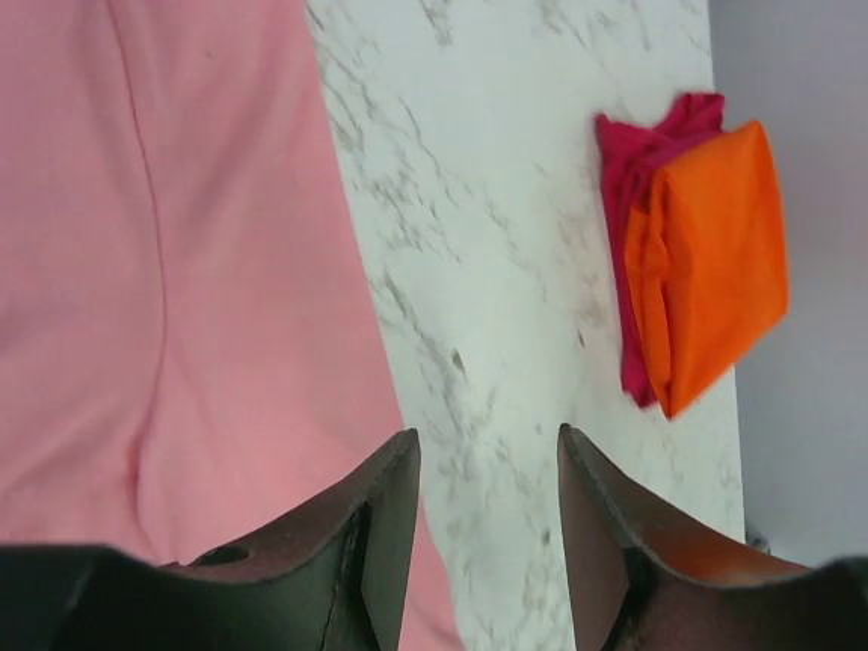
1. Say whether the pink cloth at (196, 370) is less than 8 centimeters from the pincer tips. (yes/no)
no
